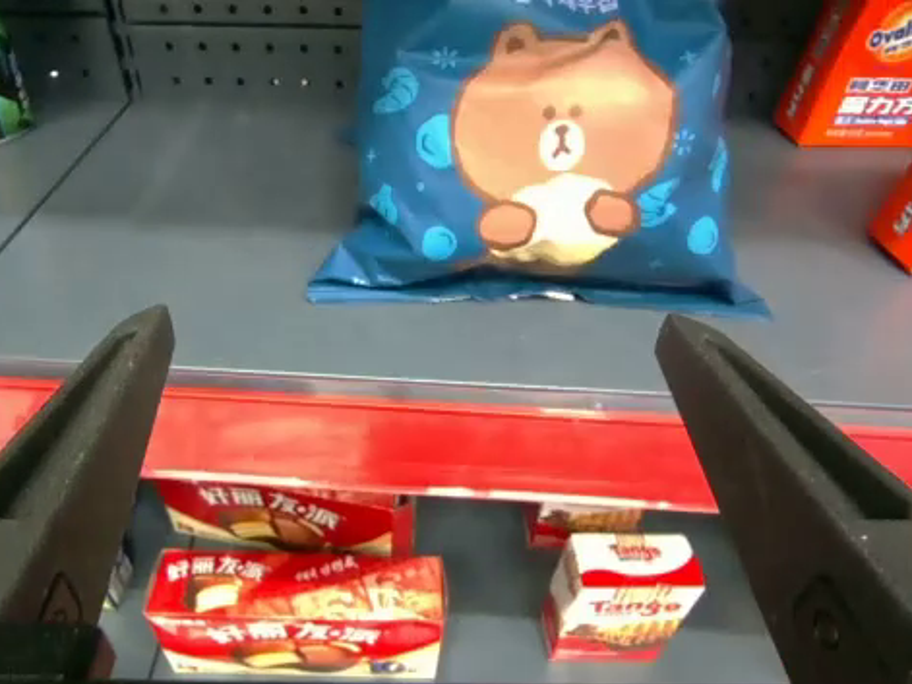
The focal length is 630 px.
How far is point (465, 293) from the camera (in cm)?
29.9
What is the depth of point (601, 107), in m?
0.25
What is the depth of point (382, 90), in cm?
26.5
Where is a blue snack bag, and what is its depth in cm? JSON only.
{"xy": [535, 157], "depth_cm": 25.2}
